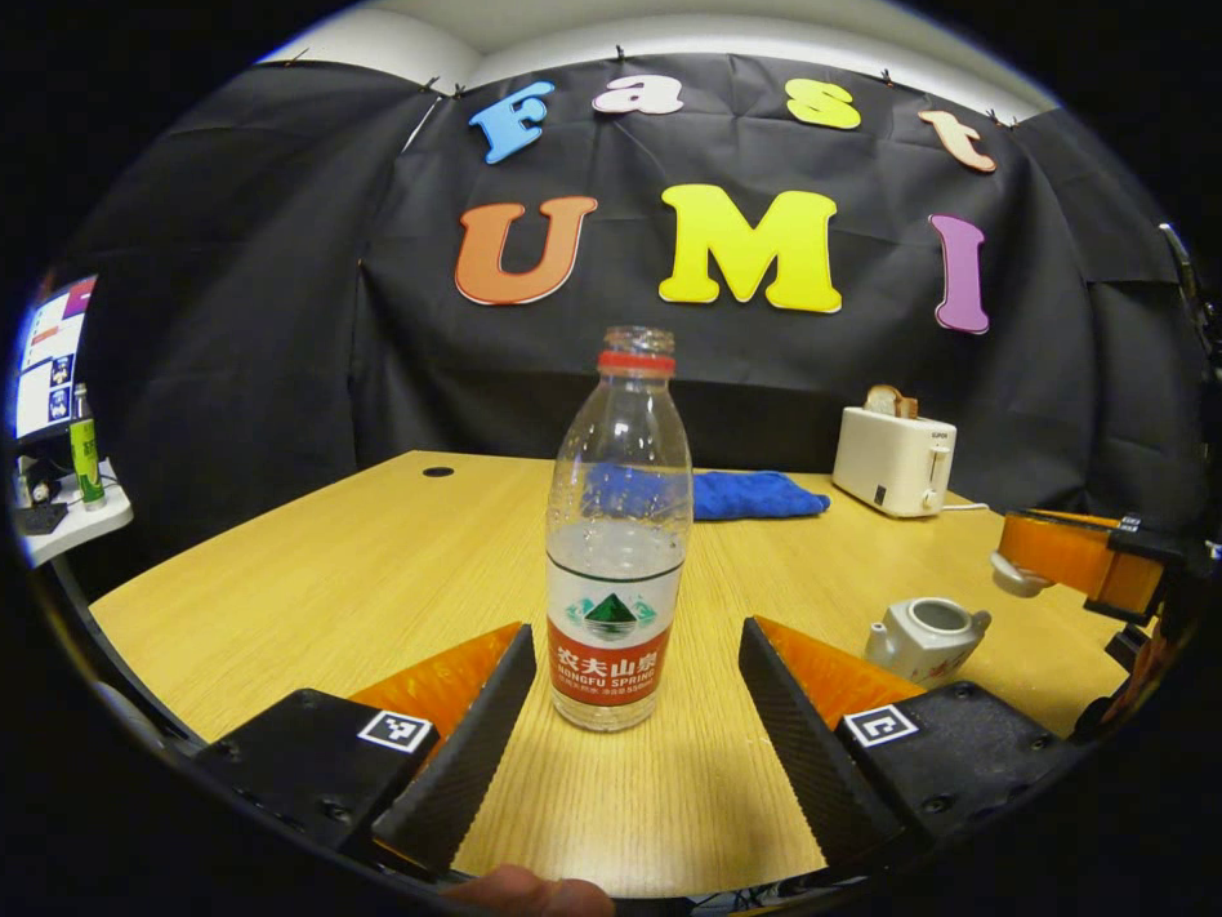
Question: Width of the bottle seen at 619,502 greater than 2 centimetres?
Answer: yep

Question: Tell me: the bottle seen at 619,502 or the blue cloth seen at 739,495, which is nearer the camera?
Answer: the bottle

